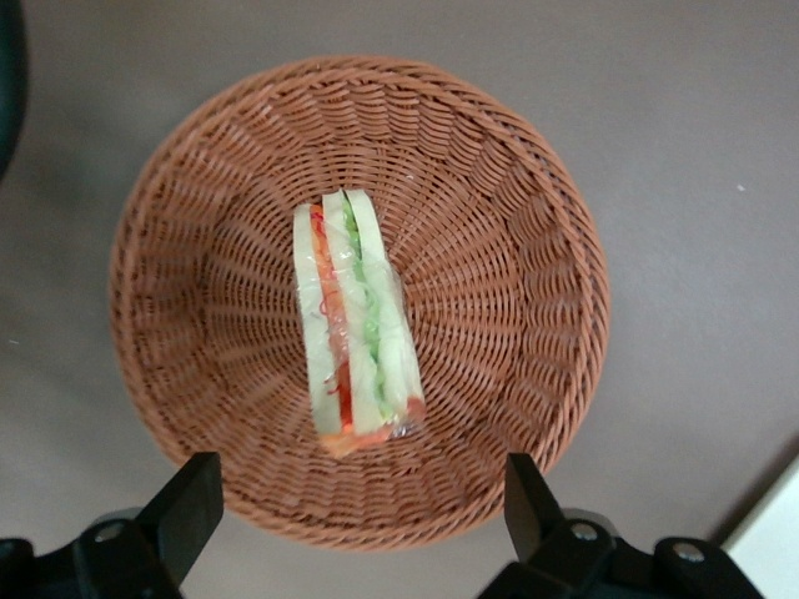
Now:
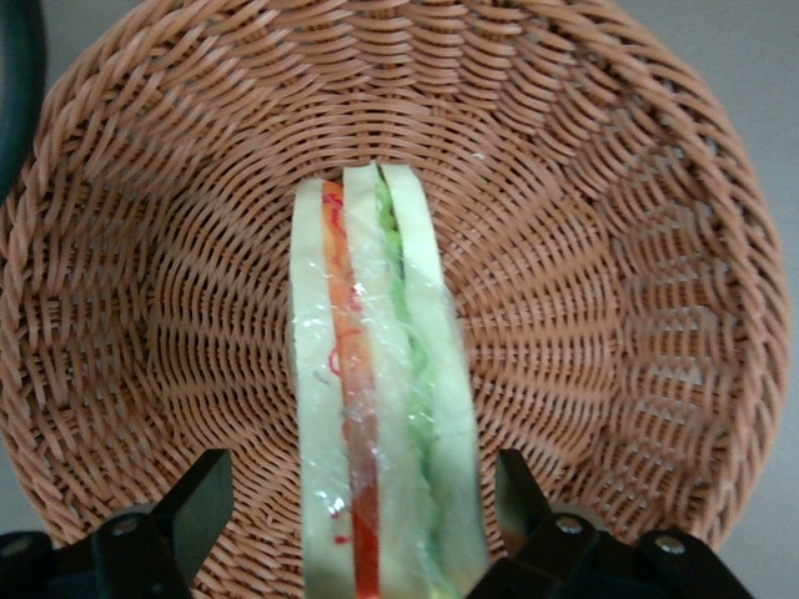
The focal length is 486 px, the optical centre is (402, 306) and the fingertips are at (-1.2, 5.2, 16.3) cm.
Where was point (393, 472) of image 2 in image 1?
[356, 356]
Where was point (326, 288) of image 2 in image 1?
[316, 269]
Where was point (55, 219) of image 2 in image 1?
[148, 246]
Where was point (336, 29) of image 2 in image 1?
[309, 111]
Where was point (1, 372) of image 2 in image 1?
[124, 345]
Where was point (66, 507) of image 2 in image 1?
[168, 430]
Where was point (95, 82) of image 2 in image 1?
[169, 162]
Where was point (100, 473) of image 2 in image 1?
[186, 410]
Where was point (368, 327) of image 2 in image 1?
[341, 287]
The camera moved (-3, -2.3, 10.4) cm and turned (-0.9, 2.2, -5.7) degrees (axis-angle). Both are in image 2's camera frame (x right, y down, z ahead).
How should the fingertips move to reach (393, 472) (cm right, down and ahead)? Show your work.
Same point in image 1: (356, 356)
Lens distortion: small
With the camera's turn undone = (356, 356) rotated by (0.9, -2.2, 5.7) degrees = (333, 343)
Parallax in y = 343 − 472 = -129 px
Pixels from centre = 343 − 306 = 37 px
Depth = (focal length × move down − pixels from centre × move ahead) ÷ parallax = (486 × (-2.3) − 37 × 10.4) ÷ (-129) = (-1117.8 − 384.8) ÷ (-129) = -1502.6 ÷ (-129) = 11.6 cm
Right of the camera = (x − centre x) × depth ÷ focal length = (393 − 402) × 11.6 ÷ 486 = -0.2 cm
Down from the camera = (y − centre y) × depth ÷ focal length = (472 − 306) × 11.6 ÷ 486 = 4.0 cm
From the fingertips = (right, down, depth) − fingertips = (-0.2, 4.0, 11.6) − (-1.2, 5.2, 16.3) = (1.0, -1.2, -4.7) cm
Between the fingers? no
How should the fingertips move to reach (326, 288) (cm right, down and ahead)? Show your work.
Same point in image 1: (316, 269)
Lens distortion: small
With the camera's turn undone = (316, 269) rotated by (0.9, -2.2, 5.7) degrees = (301, 252)
Parallax in y = 252 − 288 = -36 px
Pixels from centre = 252 − 306 = -54 px
Depth = (focal length × move down − pixels from centre × move ahead) ÷ parallax = (486 × (-2.3) − (-54) × 10.4) ÷ (-36) = (-1117.8 − (-561.6)) ÷ (-36) = -556.2 ÷ (-36) = 15.5 cm
Right of the camera = (x − centre x) × depth ÷ focal length = (326 − 402) × 15.5 ÷ 486 = -2.4 cm
Down from the camera = (y − centre y) × depth ÷ focal length = (288 − 306) × 15.5 ÷ 486 = -0.6 cm
From the fingertips = (right, down, depth) − fingertips = (-2.4, -0.6, 15.5) − (-1.2, 5.2, 16.3) = (-1.2, -5.8, -0.8) cm
Between the fingers? no
